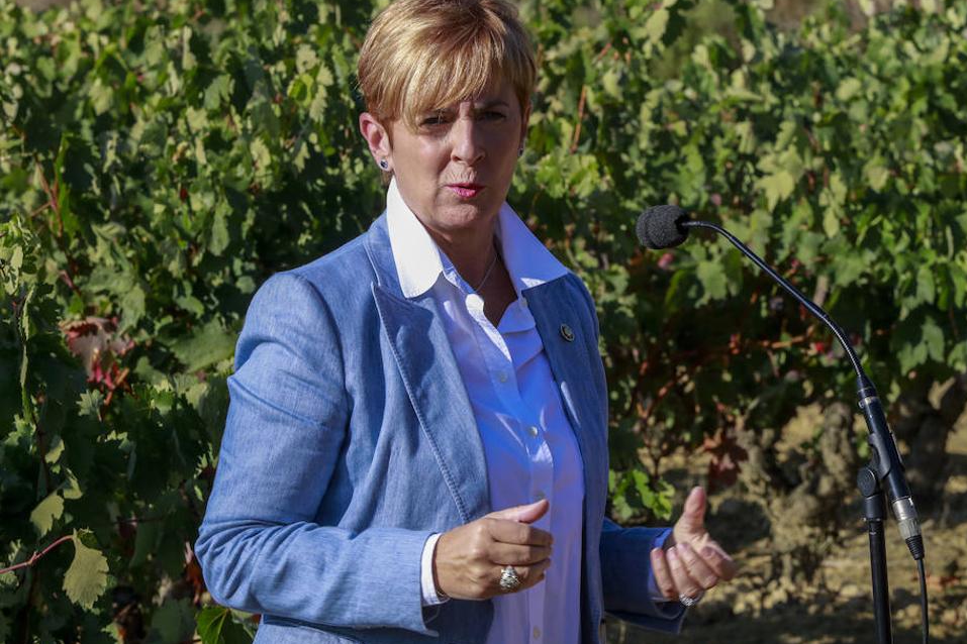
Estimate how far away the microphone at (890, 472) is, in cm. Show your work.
Edge pixels: (636, 220), (922, 550)
Physical size across the line of sight ≈ 41.0 cm
Size in the image = √((922 − 636)² + (550 − 220)²) = 437 px
Focal length ≈ 3980 px
Distance = focal length × physical size ÷ size in the image = 3980 × 41.0 ÷ 437 = 373.4 cm
